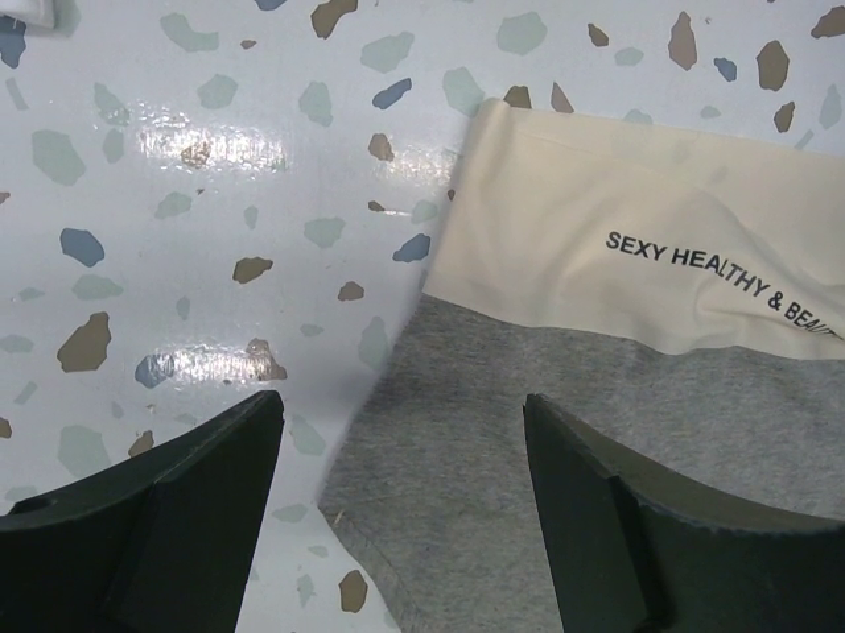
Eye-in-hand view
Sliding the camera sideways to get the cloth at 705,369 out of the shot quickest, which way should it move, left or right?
left
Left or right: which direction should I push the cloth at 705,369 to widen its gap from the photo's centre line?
right
